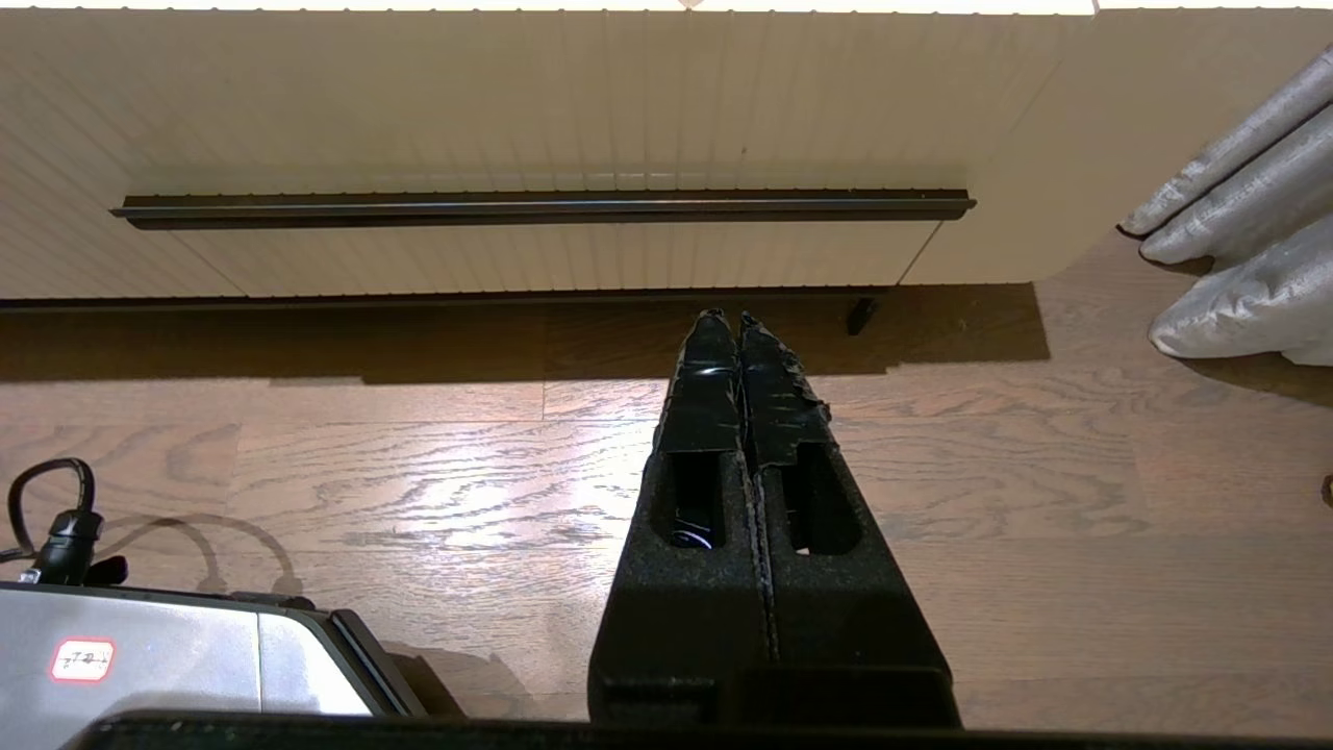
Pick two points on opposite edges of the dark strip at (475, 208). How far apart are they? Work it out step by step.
Actual size ~ 59.2 cm
Edges: (111, 213), (976, 203)
Apparent size = sqrt((976 - 111)**2 + (213 - 203)**2) = 865 px
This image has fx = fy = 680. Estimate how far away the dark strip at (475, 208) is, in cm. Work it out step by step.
Distance from the camera = focal length * actual size / apparent size = 680 * 59.2 / 865 = 46.5 cm
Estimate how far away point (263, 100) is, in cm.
37.5
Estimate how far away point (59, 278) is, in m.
0.562
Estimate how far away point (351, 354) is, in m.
0.721
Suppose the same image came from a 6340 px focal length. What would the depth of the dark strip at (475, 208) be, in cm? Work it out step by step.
Distance from the camera = focal length * actual size / apparent size = 6340 * 59.2 / 865 = 433.9 cm
